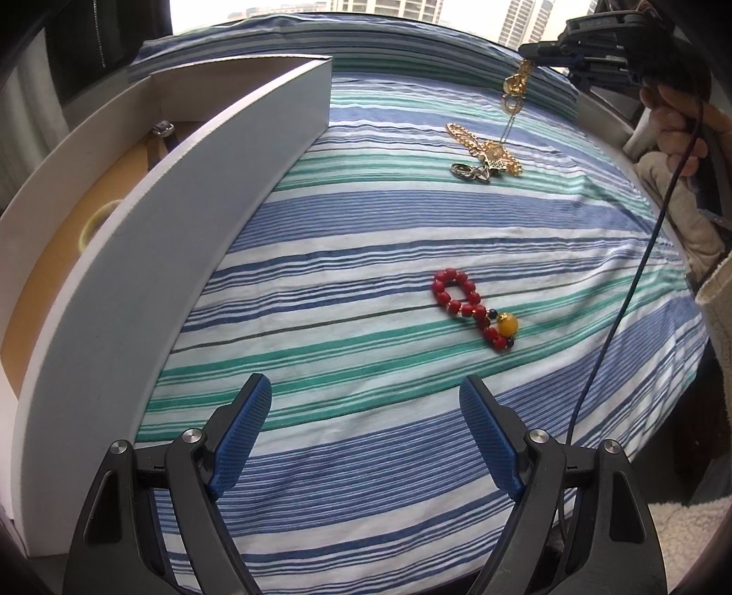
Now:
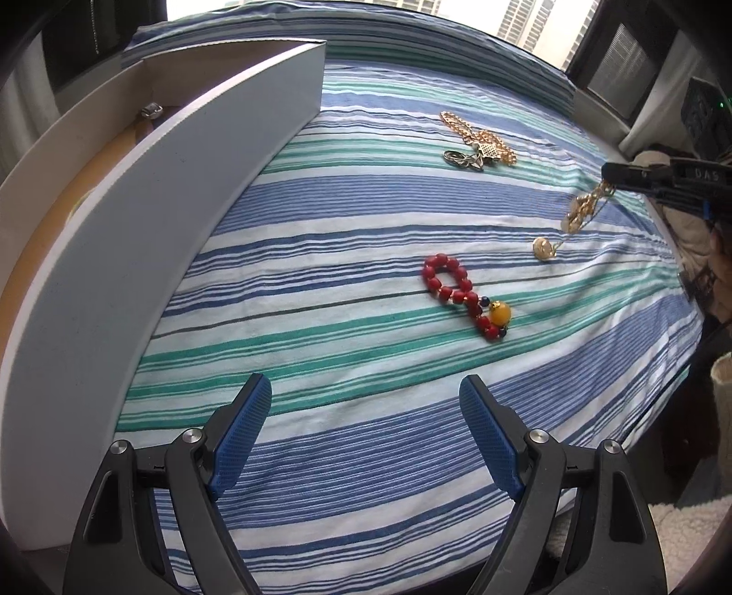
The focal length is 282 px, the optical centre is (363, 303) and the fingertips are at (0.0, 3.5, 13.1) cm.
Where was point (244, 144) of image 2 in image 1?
[256, 163]
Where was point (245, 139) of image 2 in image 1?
[258, 158]
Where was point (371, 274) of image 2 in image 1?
[383, 289]
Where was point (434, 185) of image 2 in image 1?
[442, 199]
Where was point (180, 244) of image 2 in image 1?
[196, 262]
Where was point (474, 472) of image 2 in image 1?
[483, 477]
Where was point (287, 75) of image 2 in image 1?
[296, 92]
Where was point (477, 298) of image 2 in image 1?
[485, 311]
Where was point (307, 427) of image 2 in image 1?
[323, 437]
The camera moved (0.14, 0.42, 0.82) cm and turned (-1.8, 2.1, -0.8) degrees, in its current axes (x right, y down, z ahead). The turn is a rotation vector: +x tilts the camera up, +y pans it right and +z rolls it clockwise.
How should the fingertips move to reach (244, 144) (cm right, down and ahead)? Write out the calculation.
Match in image 1: (256, 163)
Lens distortion: too large to triangulate
Estimated depth ≈ 18.4 cm
Right of the camera ≈ -9.5 cm
Down from the camera ≈ -12.6 cm
From the fingertips = (right, down, depth) − fingertips = (-9.5, -12.6, 18.4) − (0.0, 3.5, 13.1) = (-9.5, -16.1, 5.3) cm
Between the fingers? no
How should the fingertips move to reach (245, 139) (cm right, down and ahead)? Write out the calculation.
Match in image 1: (258, 158)
Lens distortion: too large to triangulate
Estimated depth ≈ 18.3 cm
Right of the camera ≈ -9.4 cm
Down from the camera ≈ -13.0 cm
From the fingertips = (right, down, depth) − fingertips = (-9.4, -13.0, 18.3) − (0.0, 3.5, 13.1) = (-9.4, -16.5, 5.2) cm
Between the fingers? no
